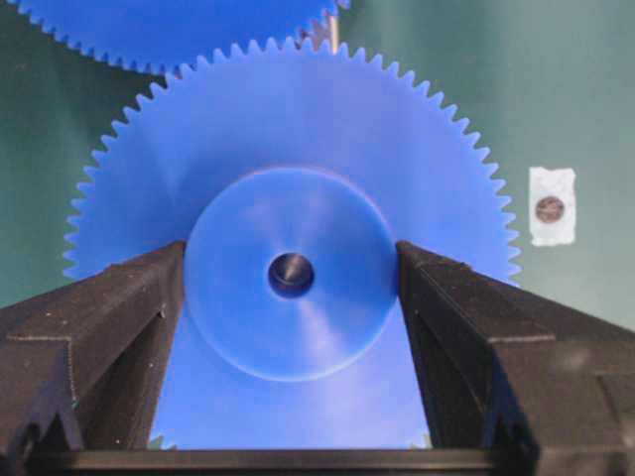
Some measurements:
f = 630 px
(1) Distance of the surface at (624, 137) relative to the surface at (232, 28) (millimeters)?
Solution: 151
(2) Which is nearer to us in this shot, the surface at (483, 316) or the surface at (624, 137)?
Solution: surface at (483, 316)
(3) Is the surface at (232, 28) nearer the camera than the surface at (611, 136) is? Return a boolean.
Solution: True
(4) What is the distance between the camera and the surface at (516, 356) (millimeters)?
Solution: 92
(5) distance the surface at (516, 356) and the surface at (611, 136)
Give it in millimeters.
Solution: 176
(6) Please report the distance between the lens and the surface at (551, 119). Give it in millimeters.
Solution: 237
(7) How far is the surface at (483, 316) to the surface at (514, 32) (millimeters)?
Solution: 161
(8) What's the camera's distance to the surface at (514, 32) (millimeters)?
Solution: 232
